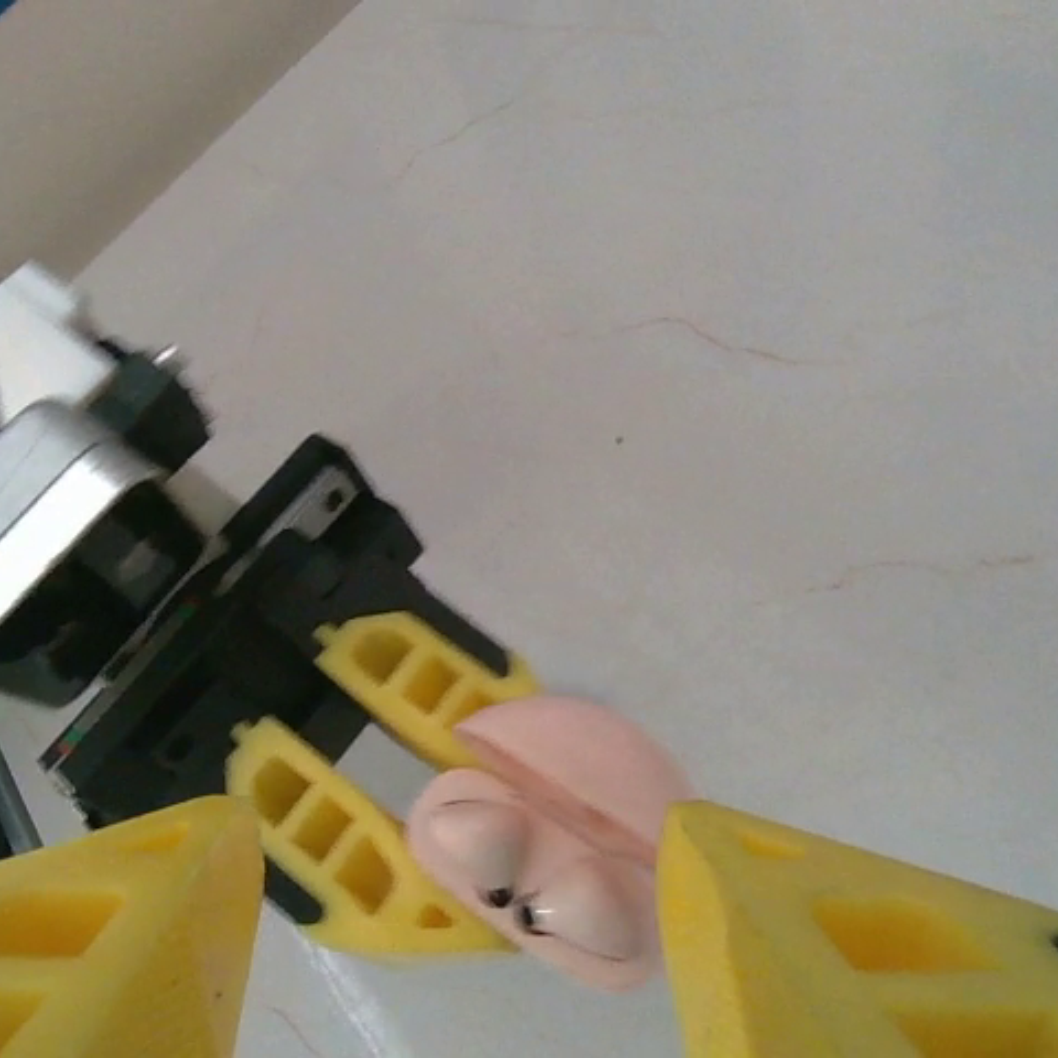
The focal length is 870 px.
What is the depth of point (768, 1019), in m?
0.064
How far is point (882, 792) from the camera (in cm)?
30.6
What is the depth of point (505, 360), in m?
0.452
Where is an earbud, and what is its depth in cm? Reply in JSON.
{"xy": [479, 836], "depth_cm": 14.6}
